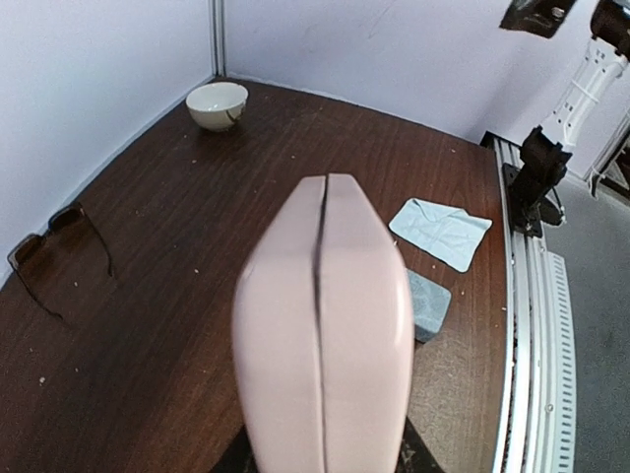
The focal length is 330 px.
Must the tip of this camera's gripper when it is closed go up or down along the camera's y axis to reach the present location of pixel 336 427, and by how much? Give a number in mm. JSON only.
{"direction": "up", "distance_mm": 23}

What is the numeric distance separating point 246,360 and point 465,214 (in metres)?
0.531

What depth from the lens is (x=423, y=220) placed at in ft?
1.633

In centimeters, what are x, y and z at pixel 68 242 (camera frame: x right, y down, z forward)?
(-38.5, -0.6, 39.9)

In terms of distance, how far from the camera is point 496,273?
45.3 cm

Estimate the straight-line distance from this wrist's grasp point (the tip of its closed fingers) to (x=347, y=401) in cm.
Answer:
5.2

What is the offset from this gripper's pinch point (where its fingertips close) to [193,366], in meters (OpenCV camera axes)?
(-0.143, 0.077, 0.235)

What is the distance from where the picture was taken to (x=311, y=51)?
693 mm

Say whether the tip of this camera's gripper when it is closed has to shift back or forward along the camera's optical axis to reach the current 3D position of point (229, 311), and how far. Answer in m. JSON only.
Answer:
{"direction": "forward", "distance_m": 0.280}

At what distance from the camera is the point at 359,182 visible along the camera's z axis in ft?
1.754

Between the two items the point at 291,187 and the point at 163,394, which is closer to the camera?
the point at 163,394

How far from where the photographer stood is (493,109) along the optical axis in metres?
0.656

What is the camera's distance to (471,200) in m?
0.546

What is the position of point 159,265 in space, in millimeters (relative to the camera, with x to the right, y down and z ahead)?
(-215, 25, 399)

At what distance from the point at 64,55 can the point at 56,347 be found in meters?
0.434

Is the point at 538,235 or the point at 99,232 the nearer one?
the point at 99,232

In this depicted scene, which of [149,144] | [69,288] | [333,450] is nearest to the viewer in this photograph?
[333,450]

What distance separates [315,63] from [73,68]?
1.745ft

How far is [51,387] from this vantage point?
0.276 meters

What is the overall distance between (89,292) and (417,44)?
0.753 metres

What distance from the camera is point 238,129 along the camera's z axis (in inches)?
23.55

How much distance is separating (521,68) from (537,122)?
142mm

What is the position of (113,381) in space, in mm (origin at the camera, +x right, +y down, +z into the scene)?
(-235, 151, 300)

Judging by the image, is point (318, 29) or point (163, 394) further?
point (318, 29)

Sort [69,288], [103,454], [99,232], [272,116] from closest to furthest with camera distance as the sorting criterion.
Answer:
1. [103,454]
2. [69,288]
3. [99,232]
4. [272,116]

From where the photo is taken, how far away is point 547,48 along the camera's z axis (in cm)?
50.3

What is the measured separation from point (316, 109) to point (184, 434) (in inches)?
24.89
